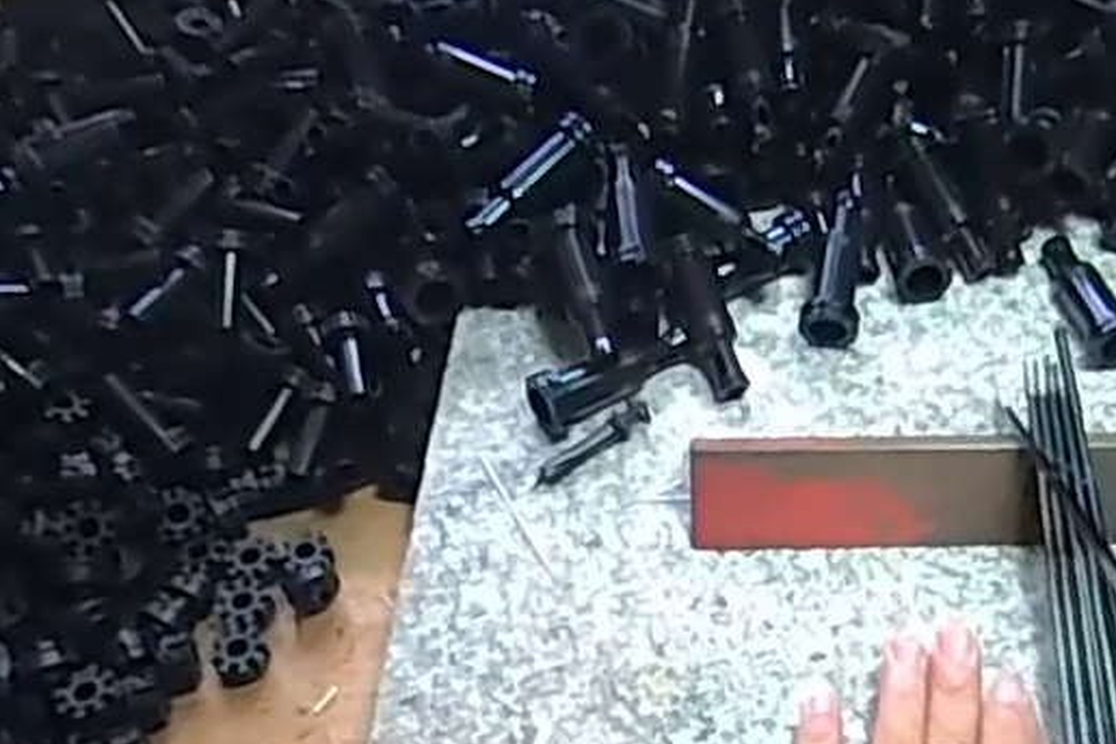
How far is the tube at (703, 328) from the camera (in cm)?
48.3
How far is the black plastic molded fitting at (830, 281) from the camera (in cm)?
50.1
